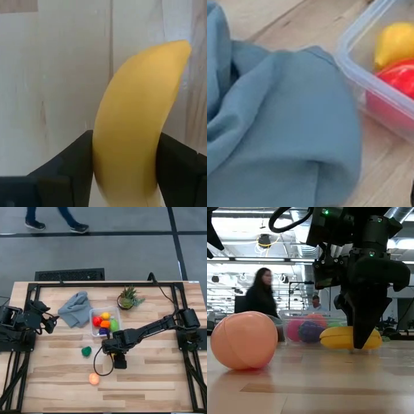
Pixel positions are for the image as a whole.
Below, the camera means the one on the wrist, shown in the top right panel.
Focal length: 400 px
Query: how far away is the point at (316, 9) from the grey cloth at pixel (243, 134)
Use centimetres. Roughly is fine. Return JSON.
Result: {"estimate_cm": 22}
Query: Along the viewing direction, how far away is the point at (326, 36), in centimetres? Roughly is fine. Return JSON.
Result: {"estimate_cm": 43}
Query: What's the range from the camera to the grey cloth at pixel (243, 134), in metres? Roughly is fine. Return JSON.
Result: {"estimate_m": 0.28}
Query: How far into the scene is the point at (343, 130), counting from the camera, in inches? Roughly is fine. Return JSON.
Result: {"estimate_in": 13}
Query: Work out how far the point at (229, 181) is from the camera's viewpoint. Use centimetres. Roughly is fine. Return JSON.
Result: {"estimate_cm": 29}
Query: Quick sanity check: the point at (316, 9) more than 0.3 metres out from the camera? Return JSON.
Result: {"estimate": true}
